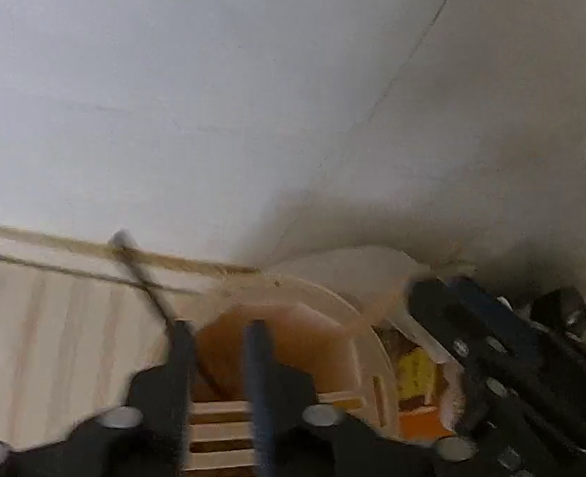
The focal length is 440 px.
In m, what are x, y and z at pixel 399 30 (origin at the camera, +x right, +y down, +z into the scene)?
(0.054, -0.097, 0.189)

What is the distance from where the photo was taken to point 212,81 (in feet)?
0.712

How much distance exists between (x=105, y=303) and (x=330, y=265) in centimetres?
22.7

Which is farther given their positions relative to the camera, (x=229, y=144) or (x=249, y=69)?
(x=229, y=144)

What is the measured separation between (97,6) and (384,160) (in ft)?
0.633

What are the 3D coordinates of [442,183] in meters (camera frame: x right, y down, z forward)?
(0.108, -0.038, 0.299)

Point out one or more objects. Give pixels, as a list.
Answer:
- wooden utensil holder (358,341)
- black chopstick (147,287)

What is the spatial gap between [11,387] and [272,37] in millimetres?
368

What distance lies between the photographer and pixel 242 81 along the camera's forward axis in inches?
8.58

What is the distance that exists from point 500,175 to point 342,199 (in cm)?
12.0

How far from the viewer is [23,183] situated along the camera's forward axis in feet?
0.952

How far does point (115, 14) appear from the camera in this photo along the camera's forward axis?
0.173 m

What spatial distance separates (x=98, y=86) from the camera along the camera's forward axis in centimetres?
21.3

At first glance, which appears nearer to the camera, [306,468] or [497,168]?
[306,468]

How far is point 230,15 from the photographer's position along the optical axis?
17.9 cm

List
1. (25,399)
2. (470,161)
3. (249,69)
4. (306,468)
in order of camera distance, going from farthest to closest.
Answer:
(25,399), (470,161), (249,69), (306,468)

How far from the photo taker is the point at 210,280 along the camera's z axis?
1.321 ft

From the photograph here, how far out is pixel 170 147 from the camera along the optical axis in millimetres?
263
